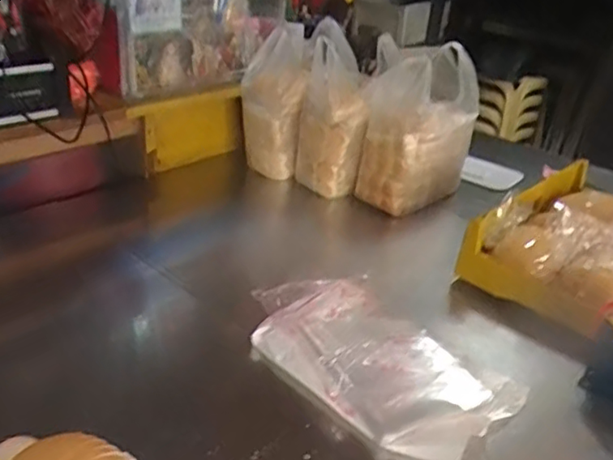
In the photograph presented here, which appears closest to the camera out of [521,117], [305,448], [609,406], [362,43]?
[305,448]

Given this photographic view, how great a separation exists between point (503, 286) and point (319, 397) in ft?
1.38

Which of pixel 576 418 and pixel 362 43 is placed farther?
pixel 362 43

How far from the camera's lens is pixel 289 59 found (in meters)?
1.27

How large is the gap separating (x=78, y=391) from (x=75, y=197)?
39.3cm

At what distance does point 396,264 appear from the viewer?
1243mm

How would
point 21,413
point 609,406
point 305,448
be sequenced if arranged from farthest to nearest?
1. point 21,413
2. point 609,406
3. point 305,448

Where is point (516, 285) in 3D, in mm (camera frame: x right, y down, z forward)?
(353, 93, 1021)

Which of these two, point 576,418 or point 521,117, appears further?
point 521,117

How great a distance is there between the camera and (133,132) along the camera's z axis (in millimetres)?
1242

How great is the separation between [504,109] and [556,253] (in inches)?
57.81

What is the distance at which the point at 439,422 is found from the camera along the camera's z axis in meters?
0.77

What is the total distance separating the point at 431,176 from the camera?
4.120 ft

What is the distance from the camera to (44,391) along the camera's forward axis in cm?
103.5

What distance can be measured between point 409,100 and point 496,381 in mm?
575

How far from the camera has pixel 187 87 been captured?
1.28m

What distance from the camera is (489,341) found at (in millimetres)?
933

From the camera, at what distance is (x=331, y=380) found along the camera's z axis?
769 millimetres

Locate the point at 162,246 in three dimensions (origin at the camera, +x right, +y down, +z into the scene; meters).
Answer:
(-0.319, 0.037, 1.347)

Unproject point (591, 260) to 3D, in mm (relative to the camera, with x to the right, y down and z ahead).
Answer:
(453, 48, 967)

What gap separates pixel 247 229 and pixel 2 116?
58.5 cm

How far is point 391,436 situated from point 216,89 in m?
0.87

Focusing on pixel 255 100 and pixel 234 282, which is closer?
pixel 255 100
